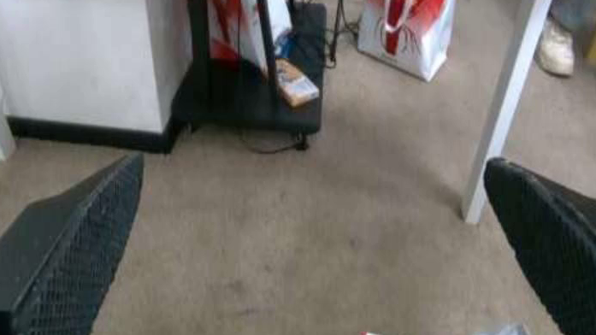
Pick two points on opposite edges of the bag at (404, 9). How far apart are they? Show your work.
Real size ≈ 31.0 cm
Opposite edges: (364, 3), (454, 17)
Size in pixels = √((454 − 364)² + (17 − 3)²) = 91 px
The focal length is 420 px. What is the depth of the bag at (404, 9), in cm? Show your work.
Depth = focal length × real size ÷ size in pixels = 420 × 31.0 ÷ 91 = 143.1 cm
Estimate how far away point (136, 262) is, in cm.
89.6
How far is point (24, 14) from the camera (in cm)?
100.6
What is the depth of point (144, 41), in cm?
100.5
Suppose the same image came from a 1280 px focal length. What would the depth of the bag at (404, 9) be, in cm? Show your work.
Depth = focal length × real size ÷ size in pixels = 1280 × 31.0 ÷ 91 = 436.0 cm
